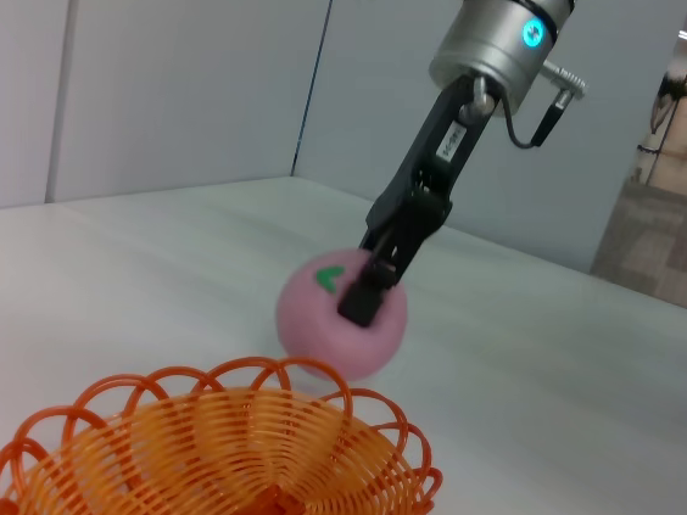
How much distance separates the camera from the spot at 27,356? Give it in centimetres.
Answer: 35.8 cm
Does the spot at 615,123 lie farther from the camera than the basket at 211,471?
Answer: yes
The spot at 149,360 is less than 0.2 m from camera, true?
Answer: no
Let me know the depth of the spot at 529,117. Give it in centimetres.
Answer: 76.0 cm
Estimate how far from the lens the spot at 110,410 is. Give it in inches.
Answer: 13.0 in
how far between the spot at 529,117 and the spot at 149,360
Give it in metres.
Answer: 0.516 m
